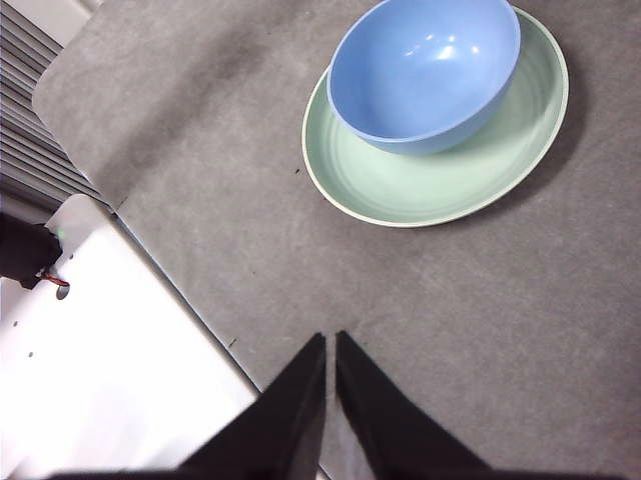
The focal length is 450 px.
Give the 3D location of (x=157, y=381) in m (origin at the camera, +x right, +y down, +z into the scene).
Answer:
(-0.144, 0.121, 0.384)

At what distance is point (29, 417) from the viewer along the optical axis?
1.416 feet

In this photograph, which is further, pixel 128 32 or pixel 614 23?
pixel 128 32

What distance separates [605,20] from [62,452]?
567mm

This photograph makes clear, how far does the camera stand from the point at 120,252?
0.458 meters

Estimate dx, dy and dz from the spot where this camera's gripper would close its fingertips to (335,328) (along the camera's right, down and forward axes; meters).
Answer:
(0.004, 0.038, 0.214)

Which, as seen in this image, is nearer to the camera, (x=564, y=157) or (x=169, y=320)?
(x=564, y=157)

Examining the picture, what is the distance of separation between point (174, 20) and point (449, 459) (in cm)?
62.3

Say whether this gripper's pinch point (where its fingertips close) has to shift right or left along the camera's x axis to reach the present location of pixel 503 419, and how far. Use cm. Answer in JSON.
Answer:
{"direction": "right", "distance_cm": 10.3}

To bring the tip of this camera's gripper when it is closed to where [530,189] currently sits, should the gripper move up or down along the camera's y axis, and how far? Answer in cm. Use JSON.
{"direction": "up", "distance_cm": 6.3}

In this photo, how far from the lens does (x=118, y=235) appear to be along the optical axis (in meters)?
0.468

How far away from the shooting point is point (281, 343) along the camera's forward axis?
350mm

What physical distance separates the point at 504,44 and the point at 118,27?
1.744ft

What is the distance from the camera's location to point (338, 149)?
0.387 meters

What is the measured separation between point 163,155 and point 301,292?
0.242m

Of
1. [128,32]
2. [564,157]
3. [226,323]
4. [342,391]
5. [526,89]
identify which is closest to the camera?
[342,391]

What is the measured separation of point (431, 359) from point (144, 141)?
0.393 metres

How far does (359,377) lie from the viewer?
3.71 inches

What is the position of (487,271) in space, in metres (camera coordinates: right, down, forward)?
(0.107, 0.022, 0.305)

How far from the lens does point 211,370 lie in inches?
14.42

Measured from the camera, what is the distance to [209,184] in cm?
44.3

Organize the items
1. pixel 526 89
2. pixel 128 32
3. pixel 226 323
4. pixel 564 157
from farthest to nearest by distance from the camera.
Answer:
pixel 128 32 > pixel 226 323 > pixel 526 89 > pixel 564 157

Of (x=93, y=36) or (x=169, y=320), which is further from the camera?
(x=93, y=36)

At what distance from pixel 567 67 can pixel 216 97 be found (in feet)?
1.089

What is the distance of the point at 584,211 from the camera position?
0.292m

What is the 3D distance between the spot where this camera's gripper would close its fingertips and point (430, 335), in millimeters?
198

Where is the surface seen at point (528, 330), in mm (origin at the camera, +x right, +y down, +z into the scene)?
(124, 57, 282)
